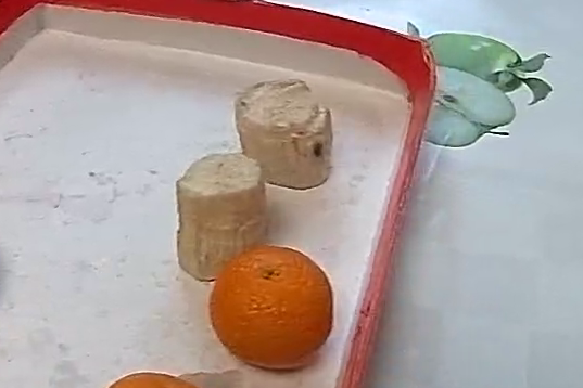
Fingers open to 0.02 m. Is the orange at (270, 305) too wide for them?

Yes.

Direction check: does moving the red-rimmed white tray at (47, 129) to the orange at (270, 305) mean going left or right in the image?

Right.

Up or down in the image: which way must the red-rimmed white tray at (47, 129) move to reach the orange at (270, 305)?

Down.

